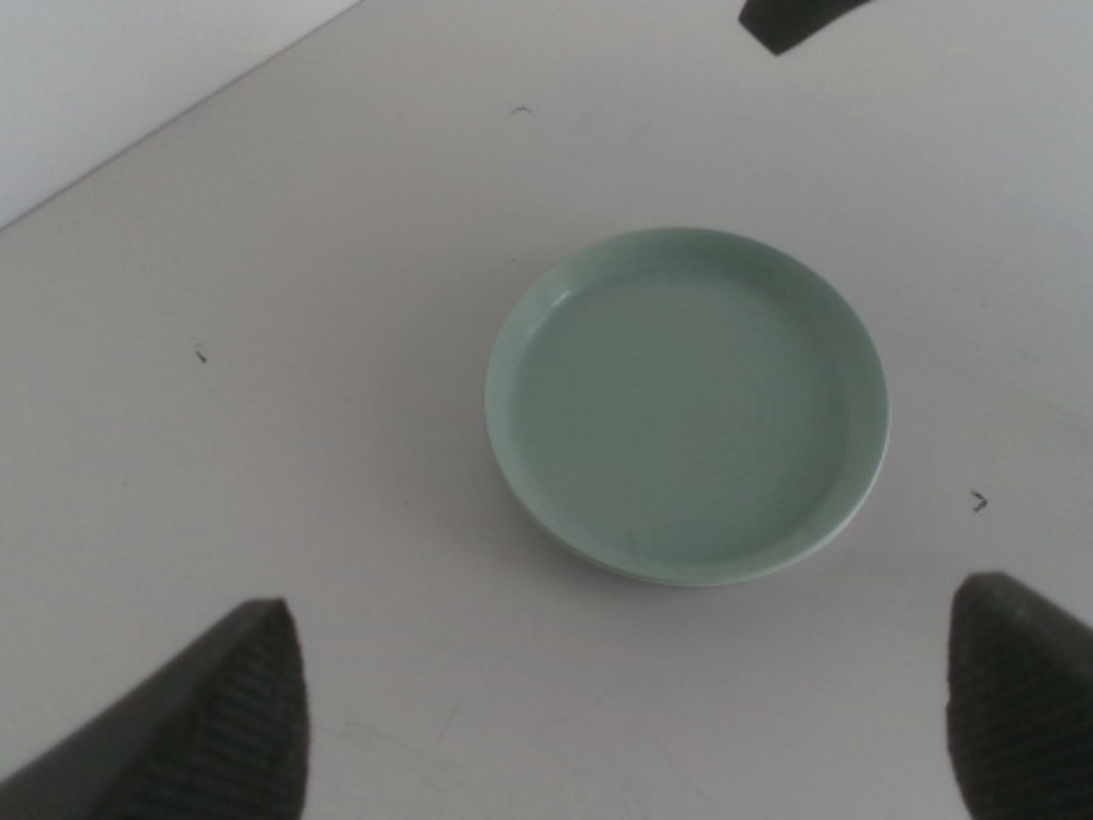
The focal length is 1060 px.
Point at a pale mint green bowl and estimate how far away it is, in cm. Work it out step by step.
Pixel: (689, 406)
Edges: (487, 407), (888, 407)
Size in pixels = 888 - 487 = 401 px
Actual size: about 18.5 cm
Distance from the camera = focal length * actual size / size in pixels = 1060 * 18.5 / 401 = 48.9 cm
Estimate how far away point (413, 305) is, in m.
0.581
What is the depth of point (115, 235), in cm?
60.1
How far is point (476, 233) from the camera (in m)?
0.609
